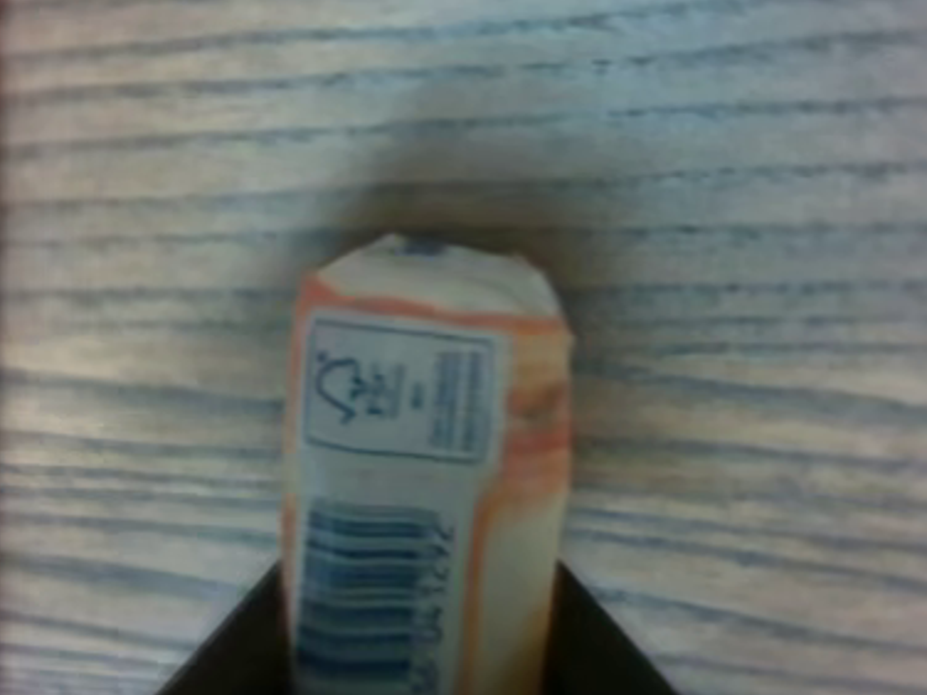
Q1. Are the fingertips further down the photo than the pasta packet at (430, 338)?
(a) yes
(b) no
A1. (a) yes

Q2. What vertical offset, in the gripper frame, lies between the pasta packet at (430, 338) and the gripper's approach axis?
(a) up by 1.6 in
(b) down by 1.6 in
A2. (a) up by 1.6 in

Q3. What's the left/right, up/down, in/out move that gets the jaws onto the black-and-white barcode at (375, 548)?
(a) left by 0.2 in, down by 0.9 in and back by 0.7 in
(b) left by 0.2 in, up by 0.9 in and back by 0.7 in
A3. (b) left by 0.2 in, up by 0.9 in and back by 0.7 in

